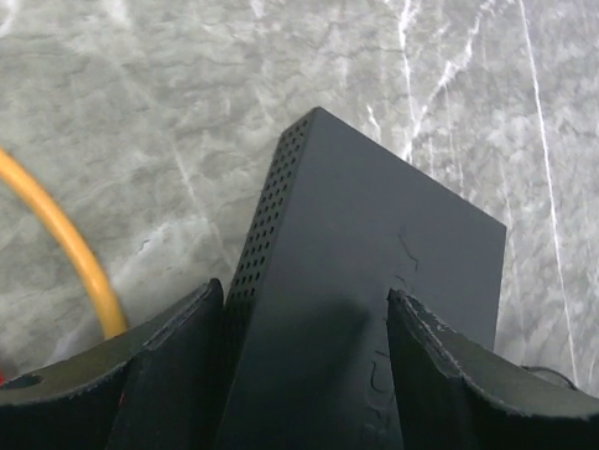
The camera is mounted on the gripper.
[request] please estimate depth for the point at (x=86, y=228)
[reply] about 14.1 cm
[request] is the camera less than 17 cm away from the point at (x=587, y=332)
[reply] no
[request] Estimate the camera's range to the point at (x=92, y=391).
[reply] about 6.9 cm
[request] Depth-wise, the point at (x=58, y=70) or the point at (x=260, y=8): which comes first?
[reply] the point at (x=58, y=70)
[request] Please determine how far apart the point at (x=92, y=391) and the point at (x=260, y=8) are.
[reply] about 16.3 cm
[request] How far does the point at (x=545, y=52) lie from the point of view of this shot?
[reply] about 29.8 cm
